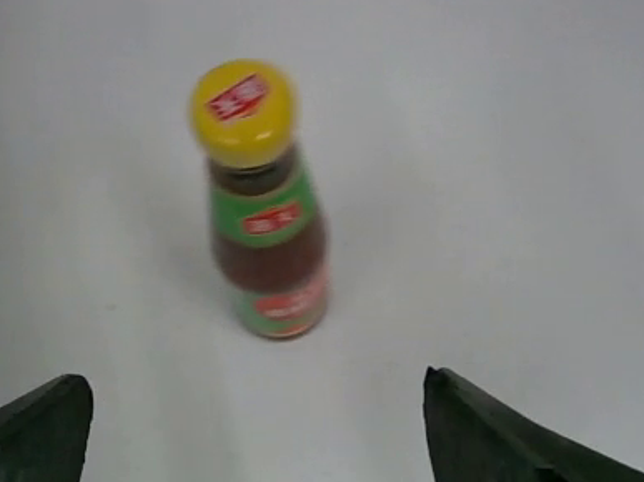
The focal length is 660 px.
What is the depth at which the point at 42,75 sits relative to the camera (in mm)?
440

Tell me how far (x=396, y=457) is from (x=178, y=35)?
0.307 m

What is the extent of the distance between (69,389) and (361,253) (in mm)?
266

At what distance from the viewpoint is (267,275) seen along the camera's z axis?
0.884ft

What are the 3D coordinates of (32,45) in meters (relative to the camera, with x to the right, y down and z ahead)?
(-0.198, -0.134, 0.450)

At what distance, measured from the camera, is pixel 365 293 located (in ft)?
1.231

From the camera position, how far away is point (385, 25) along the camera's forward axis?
45.2cm

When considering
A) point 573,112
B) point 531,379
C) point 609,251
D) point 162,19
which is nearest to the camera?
point 531,379

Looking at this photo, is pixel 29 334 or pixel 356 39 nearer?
pixel 29 334

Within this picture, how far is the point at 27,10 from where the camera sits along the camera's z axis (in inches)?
18.21

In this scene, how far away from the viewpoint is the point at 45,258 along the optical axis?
38.5cm

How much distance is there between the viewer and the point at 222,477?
0.334 meters

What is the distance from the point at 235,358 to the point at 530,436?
0.897 feet

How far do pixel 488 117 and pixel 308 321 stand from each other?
0.179m

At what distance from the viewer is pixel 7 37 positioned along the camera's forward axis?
453 millimetres

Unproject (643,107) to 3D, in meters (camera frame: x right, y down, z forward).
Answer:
(0.197, -0.081, 0.424)

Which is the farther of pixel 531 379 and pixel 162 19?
pixel 162 19

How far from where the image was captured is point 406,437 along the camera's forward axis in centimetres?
34.2

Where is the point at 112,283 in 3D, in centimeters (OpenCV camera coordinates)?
(-12.3, 2.5, 37.8)

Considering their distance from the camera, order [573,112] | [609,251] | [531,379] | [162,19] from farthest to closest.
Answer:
[162,19] → [573,112] → [609,251] → [531,379]

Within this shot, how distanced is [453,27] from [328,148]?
0.401ft

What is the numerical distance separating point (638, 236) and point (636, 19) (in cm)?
15.6
